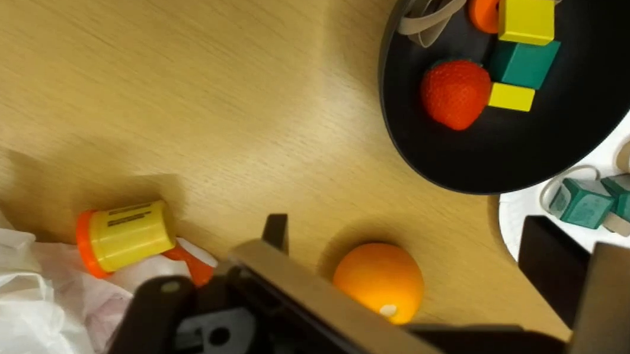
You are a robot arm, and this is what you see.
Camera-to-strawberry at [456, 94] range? Depth: 28.4 centimeters.
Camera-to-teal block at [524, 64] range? Depth: 29.7 centimeters.
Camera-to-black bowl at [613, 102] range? Depth: 28.6 centimeters.
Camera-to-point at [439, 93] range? Depth: 28.8 centimeters.
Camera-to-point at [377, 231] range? Depth: 38.6 centimeters.
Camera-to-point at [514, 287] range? Depth: 43.2 centimeters.
